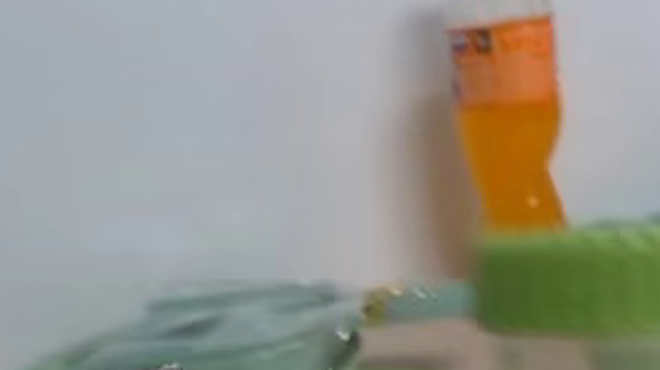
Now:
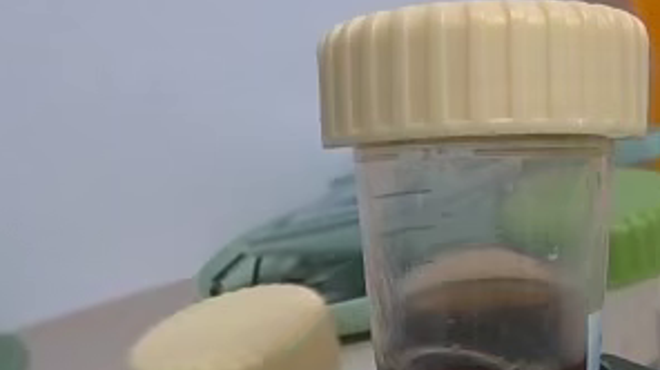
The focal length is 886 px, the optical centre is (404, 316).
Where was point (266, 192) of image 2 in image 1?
[81, 311]
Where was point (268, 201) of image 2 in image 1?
[82, 321]
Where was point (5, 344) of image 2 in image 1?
out of view
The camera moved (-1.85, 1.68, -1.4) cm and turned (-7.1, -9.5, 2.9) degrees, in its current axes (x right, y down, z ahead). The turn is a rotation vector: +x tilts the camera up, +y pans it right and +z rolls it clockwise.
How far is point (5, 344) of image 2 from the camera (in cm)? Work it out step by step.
Same point in image 1: out of view, so can't triangulate
Depth ≈ 54.2 cm
